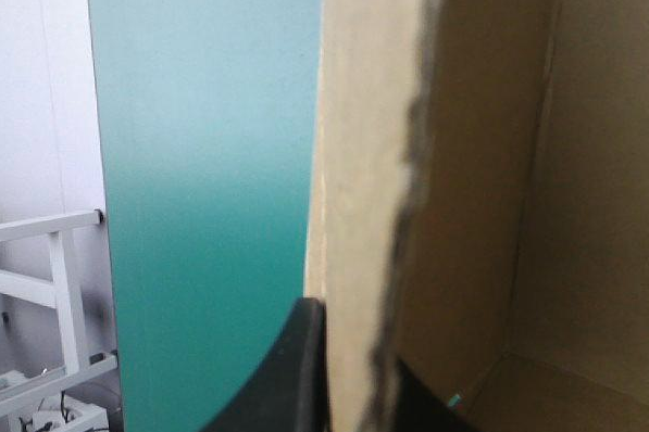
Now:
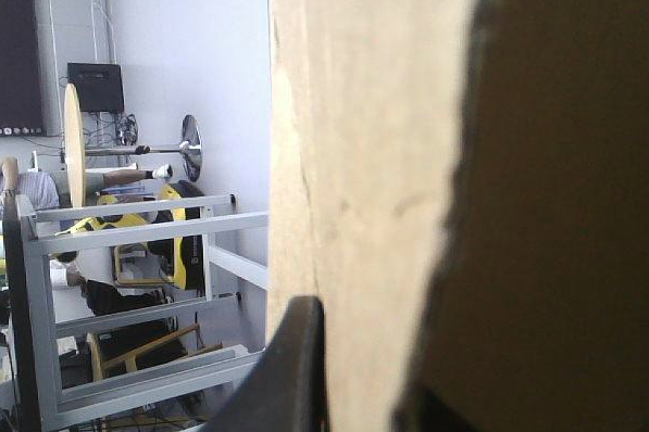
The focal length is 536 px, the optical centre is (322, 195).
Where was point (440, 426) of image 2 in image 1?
on the gripper
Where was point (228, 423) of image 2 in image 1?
on the gripper
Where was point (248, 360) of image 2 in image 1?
[65, 372]
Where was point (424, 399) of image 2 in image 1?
on the gripper
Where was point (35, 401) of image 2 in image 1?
out of view
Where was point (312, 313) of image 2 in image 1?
on the gripper
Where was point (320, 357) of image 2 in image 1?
on the gripper
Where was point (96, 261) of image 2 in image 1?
out of view
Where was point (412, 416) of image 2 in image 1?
on the gripper
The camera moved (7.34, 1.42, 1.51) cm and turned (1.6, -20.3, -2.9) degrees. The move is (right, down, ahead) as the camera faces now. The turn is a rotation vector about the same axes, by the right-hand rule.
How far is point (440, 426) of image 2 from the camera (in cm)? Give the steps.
Match in image 1: it moves with the camera, so can't triangulate
Estimated depth ≈ 7.0 cm
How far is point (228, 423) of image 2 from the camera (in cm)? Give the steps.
Match in image 1: it moves with the camera, so can't triangulate
Estimated depth ≈ 7.2 cm
